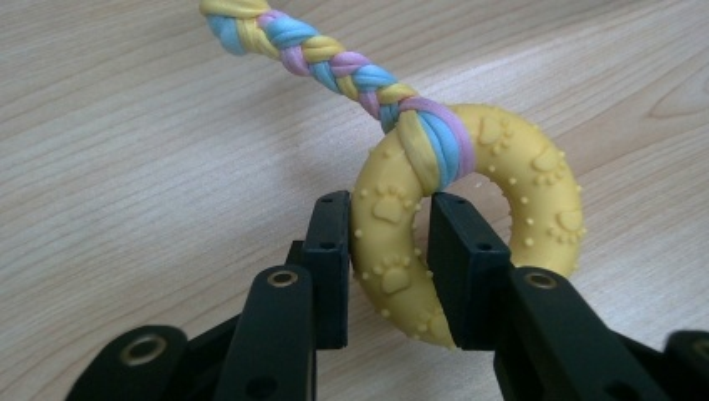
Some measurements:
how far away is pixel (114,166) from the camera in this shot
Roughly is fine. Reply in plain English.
Pixel (114,166) sits about 6 inches away.
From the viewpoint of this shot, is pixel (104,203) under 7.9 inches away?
yes
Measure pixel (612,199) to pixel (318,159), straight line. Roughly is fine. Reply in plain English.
About 5 inches, straight-line.
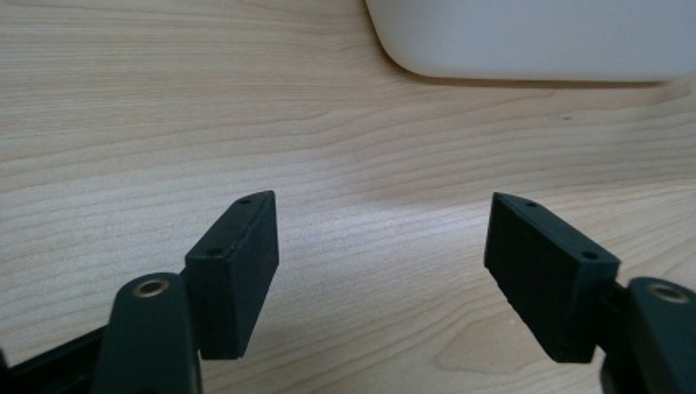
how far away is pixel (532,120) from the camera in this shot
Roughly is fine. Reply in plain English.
Pixel (532,120) sits about 9 inches away.
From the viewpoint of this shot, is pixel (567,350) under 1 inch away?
no
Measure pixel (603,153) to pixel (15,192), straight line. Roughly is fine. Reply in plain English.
About 12 inches, straight-line.
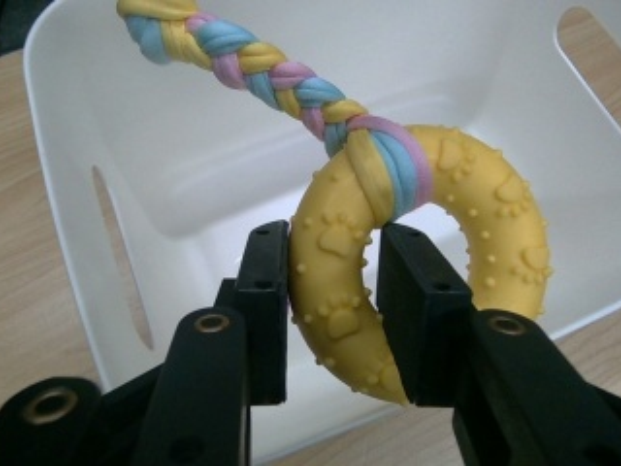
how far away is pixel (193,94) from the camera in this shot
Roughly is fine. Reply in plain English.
Pixel (193,94) sits about 9 inches away.
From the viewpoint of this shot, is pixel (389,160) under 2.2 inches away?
no
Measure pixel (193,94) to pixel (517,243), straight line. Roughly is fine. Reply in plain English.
About 8 inches, straight-line.
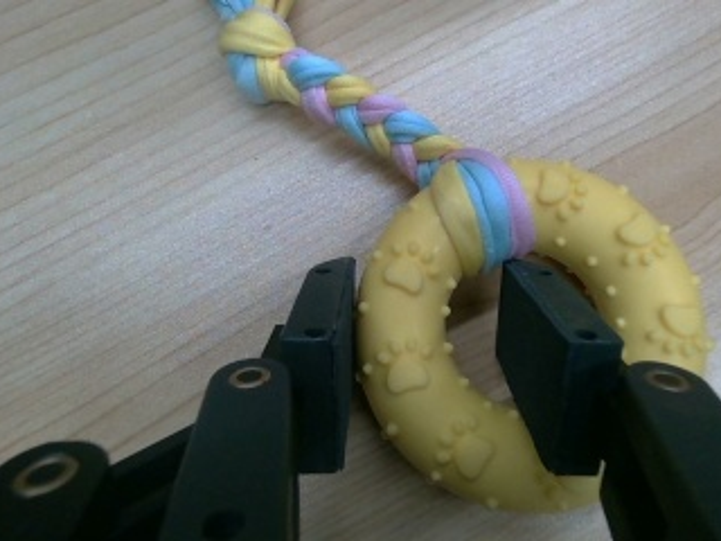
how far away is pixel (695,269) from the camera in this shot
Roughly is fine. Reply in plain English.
Pixel (695,269) sits about 4 inches away.
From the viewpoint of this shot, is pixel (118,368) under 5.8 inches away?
yes
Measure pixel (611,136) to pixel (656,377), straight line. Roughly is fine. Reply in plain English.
About 3 inches, straight-line.
